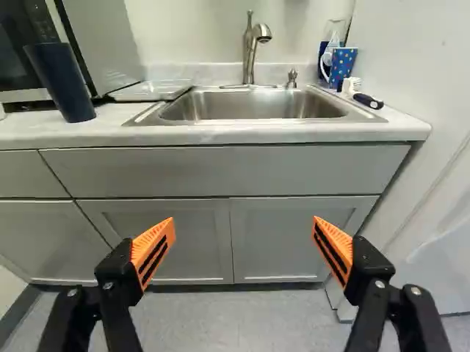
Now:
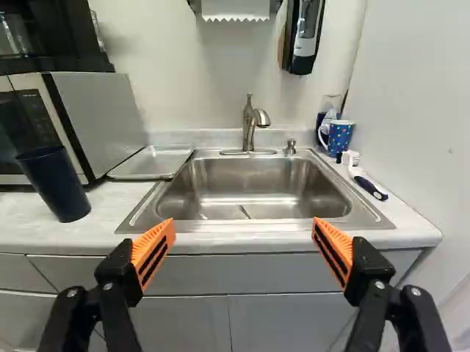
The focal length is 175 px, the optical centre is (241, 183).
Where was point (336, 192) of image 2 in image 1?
[334, 108]
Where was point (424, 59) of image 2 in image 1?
out of view
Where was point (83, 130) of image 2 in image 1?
[83, 40]
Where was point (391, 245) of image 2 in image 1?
[382, 136]
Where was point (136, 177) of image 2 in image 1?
[137, 98]
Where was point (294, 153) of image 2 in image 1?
[295, 87]
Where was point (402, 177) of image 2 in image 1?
[399, 86]
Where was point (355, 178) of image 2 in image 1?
[354, 96]
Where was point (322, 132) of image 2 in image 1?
[325, 63]
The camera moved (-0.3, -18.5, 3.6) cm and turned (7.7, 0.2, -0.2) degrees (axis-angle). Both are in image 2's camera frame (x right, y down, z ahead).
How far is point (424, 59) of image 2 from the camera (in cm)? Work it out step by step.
Match in image 1: out of view, so can't triangulate
Depth by eye ≈ 40.0 cm
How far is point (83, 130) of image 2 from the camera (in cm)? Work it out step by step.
Match in image 1: (83, 40)
Lens distortion: too large to triangulate
Depth by eye ≈ 47.7 cm
